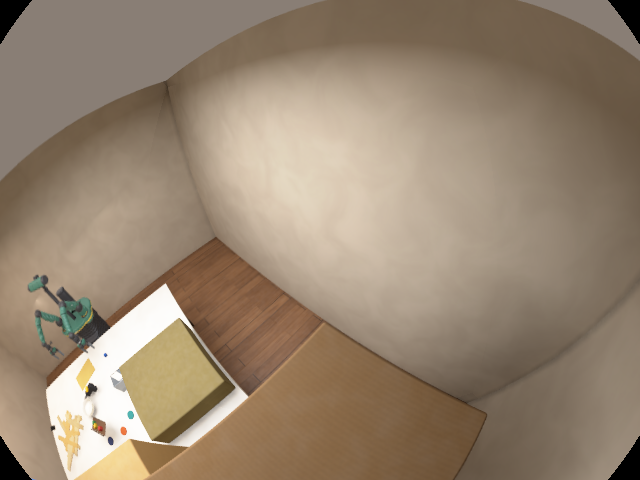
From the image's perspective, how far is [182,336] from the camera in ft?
4.63

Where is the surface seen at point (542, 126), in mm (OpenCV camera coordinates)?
(761, -388, 429)

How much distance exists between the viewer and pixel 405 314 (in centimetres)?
149.7

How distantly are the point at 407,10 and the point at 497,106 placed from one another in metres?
0.49

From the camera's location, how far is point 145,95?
1.90 metres

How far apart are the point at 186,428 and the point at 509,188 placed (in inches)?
91.35

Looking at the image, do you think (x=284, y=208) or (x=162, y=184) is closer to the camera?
(x=284, y=208)

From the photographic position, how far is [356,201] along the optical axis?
124.4 cm

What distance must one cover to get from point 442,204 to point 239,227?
94.39 inches

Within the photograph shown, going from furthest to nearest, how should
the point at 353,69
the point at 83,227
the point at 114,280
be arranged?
the point at 114,280 > the point at 83,227 > the point at 353,69

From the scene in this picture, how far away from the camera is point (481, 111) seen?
1.873 feet

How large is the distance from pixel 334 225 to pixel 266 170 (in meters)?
0.69

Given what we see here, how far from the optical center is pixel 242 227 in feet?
8.68

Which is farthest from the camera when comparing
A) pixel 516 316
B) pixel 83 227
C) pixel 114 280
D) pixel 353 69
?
pixel 114 280

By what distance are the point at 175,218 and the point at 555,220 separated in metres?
4.11

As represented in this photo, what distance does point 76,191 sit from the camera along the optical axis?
1.62 metres

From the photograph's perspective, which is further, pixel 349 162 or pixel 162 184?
pixel 162 184

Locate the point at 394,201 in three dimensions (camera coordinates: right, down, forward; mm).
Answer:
(371, -192, 1074)

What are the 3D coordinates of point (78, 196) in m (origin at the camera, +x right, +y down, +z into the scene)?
(-3.118, -0.562, 1.668)

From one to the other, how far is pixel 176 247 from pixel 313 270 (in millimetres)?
2655

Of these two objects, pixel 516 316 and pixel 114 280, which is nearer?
pixel 516 316

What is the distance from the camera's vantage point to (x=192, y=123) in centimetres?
210.3

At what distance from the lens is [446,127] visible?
0.70 m
